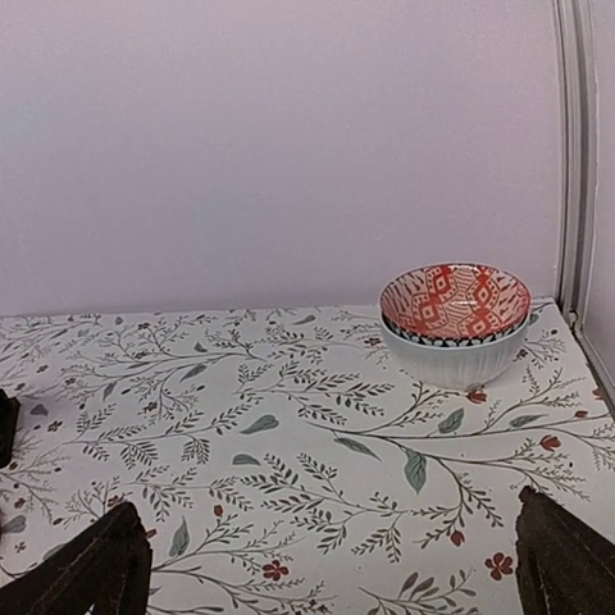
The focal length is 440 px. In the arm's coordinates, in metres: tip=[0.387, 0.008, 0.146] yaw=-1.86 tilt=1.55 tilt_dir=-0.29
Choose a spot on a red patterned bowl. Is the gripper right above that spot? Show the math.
Red patterned bowl: at (454, 308)
Where the gripper would land: below the image
Offset right in the image ≈ 0.102 m
Offset up in the image ≈ 0.274 m
Image right, in the arm's axes = (cos(yaw), sin(yaw)) = (cos(-1.86), sin(-1.86)) = (-0.285, -0.958)
Image up, in the arm's axes = (-sin(yaw), cos(yaw)) = (0.958, -0.285)
Move = offset right * image right + offset up * image up = 0.102 * (-0.285, -0.958) + 0.274 * (0.958, -0.285) = (0.233, -0.176) m
Goal = tip + move = (0.387, 0.008) + (0.233, -0.176) = (0.620, -0.168) m
Length of the move = sqrt(0.233^2 + (-0.176)^2) = 0.292 m
Lined up (within 0.02 m)? 0.292 >= 0.02, so no
